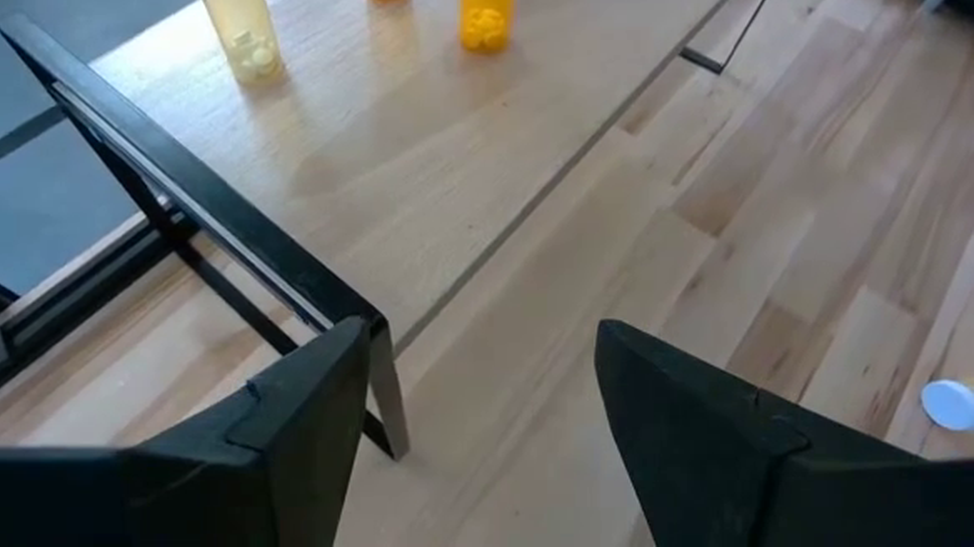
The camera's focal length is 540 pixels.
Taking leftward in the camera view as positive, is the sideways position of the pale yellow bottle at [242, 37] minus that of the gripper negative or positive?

positive

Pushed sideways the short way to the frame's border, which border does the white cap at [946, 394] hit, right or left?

right

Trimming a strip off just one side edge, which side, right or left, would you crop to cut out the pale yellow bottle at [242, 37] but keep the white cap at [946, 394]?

left

